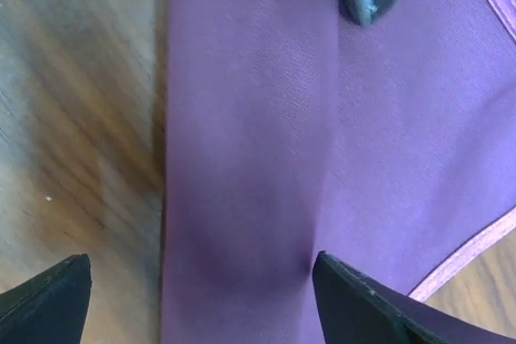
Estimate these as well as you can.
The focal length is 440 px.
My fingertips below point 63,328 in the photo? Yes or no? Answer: no
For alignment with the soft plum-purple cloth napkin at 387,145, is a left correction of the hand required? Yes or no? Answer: no
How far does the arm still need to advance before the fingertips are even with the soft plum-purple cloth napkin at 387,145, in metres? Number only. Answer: 0.047
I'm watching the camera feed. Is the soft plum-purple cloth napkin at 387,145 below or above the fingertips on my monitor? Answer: above
